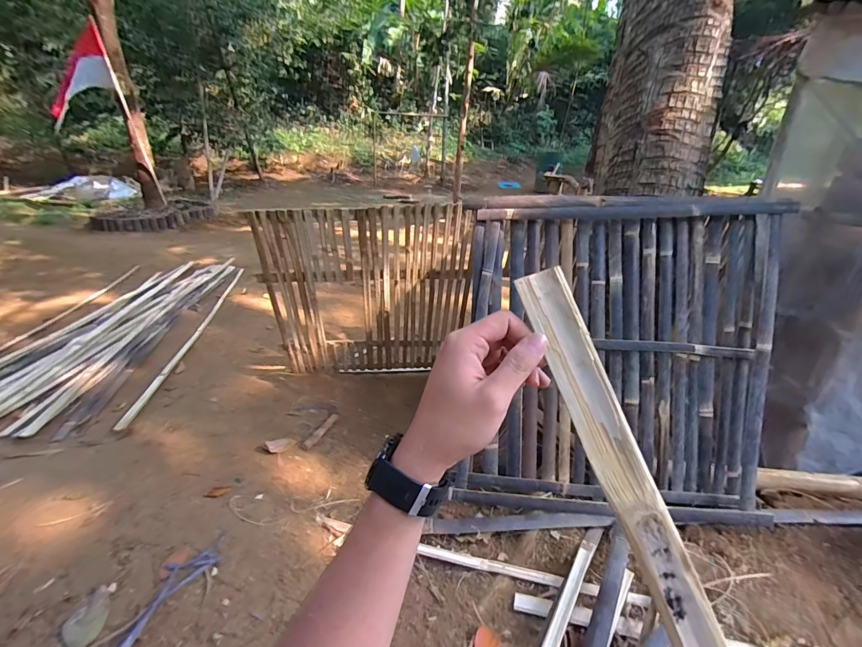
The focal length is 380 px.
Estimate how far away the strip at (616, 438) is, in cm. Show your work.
Edge pixels: (533, 274), (702, 646)
True size ≈ 27.3 cm
Size in pixels = √((702 - 533)² + (646 - 274)²) = 409 px
Depth = focal length × true size / size in pixels = 380 × 27.3 / 409 = 25.4 cm
